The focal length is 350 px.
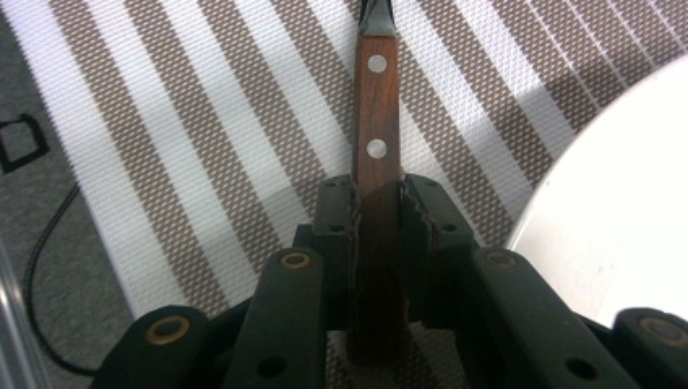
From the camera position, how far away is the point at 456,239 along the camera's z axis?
0.232 ft

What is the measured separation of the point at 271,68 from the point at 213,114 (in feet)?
0.081

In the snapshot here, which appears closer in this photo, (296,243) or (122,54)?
(296,243)

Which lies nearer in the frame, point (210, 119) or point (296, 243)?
point (296, 243)

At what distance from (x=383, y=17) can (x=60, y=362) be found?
0.906m

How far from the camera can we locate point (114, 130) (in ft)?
0.380

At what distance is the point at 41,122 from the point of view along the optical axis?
2.471 ft

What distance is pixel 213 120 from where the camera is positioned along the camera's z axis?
0.116 m

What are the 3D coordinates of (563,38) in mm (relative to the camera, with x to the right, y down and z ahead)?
(76, -54, 121)

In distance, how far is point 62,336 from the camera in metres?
0.700

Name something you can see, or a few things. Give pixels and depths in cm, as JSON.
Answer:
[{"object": "wooden handle", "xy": [375, 146], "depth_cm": 9.6}]

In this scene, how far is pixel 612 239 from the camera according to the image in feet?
0.277

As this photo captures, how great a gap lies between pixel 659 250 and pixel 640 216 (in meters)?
0.016

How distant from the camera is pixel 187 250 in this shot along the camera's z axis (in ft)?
0.363

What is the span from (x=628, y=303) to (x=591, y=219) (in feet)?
0.109

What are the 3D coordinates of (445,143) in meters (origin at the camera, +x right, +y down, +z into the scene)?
(0.033, -0.017, 0.116)

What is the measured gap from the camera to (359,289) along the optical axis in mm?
91

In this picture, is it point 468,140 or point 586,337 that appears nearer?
point 586,337
